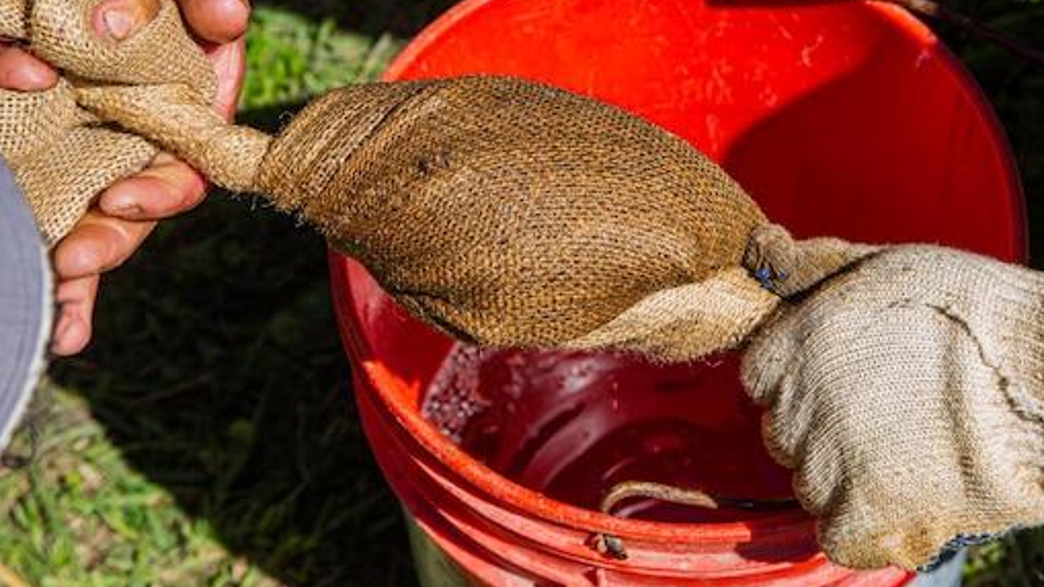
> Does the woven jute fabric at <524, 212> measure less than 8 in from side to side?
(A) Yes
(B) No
A
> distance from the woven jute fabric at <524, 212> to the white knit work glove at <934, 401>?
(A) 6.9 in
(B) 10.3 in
A
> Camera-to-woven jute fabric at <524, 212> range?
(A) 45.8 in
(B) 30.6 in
B
